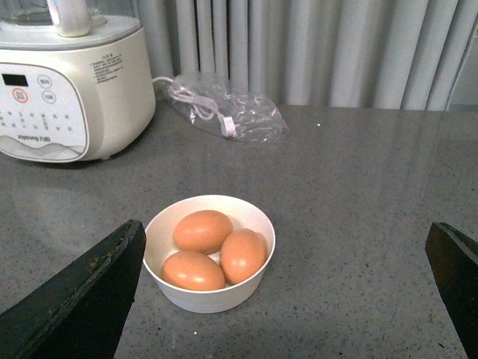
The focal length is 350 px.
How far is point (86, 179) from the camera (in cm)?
46.9
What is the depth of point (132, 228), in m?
0.10
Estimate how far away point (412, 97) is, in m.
0.70
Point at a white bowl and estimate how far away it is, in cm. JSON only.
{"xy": [244, 214], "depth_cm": 35.6}
